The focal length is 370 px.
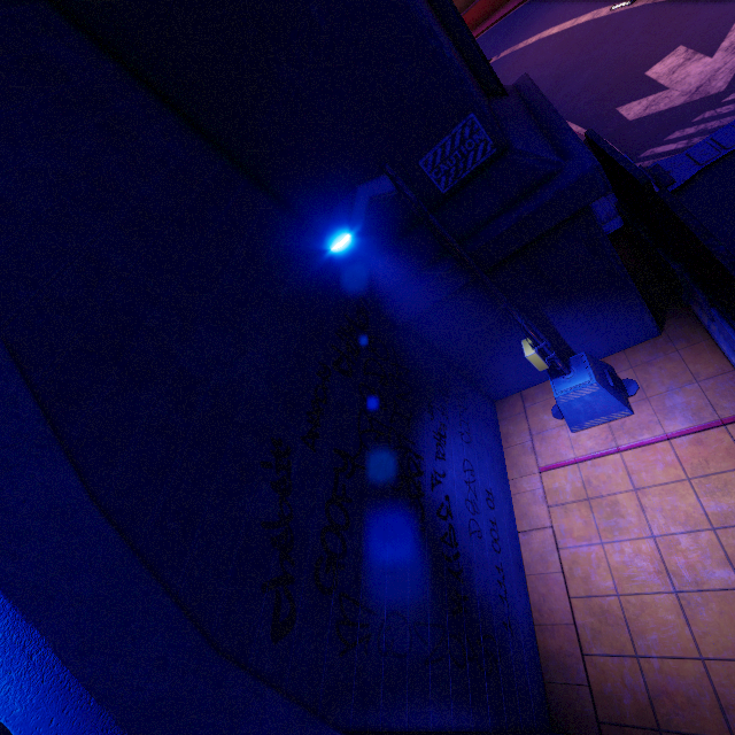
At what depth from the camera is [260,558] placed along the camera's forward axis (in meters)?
3.26

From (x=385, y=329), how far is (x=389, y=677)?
4.72 meters

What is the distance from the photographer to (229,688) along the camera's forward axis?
8.00 feet

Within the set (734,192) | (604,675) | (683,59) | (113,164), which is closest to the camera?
(113,164)

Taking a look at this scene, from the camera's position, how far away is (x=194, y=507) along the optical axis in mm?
3061

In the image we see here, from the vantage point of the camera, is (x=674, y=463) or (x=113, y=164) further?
(x=674, y=463)

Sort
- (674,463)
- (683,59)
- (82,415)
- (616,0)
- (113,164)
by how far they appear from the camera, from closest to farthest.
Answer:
1. (82,415)
2. (113,164)
3. (674,463)
4. (683,59)
5. (616,0)

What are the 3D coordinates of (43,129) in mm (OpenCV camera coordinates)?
(-3107, -2282, 3520)

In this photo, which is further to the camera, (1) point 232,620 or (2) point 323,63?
(2) point 323,63

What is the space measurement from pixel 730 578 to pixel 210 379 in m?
6.71

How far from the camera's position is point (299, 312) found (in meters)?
5.04

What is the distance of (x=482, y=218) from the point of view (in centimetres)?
540

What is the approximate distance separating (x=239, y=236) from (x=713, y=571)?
7569mm

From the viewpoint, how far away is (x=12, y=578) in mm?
1967

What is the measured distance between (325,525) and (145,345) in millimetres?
2512

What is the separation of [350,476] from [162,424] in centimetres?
218

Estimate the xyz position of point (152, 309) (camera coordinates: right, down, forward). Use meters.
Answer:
(-2.07, -0.56, 3.53)

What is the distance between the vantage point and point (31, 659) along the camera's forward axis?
77.0 inches

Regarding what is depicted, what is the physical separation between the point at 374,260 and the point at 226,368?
3673 millimetres

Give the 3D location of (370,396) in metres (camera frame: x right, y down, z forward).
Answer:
(0.04, 0.43, 5.38)

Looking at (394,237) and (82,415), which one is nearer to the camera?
(82,415)

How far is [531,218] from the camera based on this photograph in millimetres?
5004

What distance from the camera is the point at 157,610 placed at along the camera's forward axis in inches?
92.4
